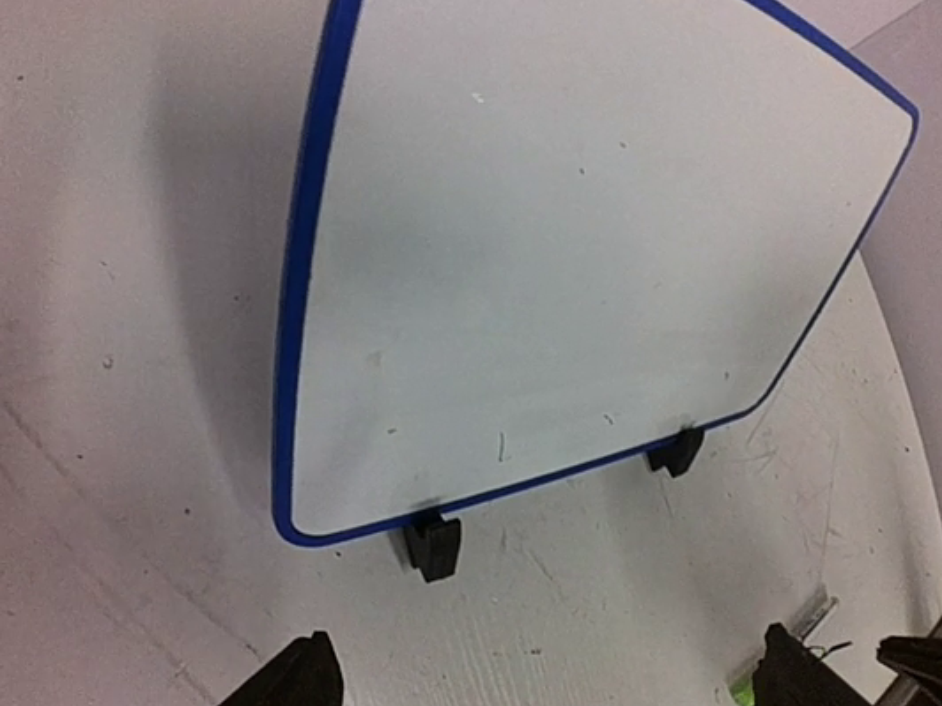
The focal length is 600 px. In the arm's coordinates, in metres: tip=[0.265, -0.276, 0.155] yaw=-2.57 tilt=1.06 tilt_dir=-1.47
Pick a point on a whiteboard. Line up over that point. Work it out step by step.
Whiteboard: at (592, 181)
Where the gripper would land: (303, 634)
Gap right in the picture ~ 0.022 m
Gap up in the picture ~ 0.125 m
Picture right, in the arm's axes = (cos(yaw), sin(yaw)) = (cos(-2.57), sin(-2.57)) = (-0.841, -0.541)
Picture up, in the arm's axes = (-sin(yaw), cos(yaw)) = (0.541, -0.841)
Move = gap right * picture right + gap up * picture up = 0.022 * (-0.841, -0.541) + 0.125 * (0.541, -0.841) = (0.049, -0.117) m
Goal = tip + move = (0.265, -0.276) + (0.049, -0.117) = (0.314, -0.393) m
Length of the move = sqrt(0.049**2 + (-0.117)**2) = 0.127 m
Lined up to begin with (within 0.02 m)? 0.127 >= 0.02, so no
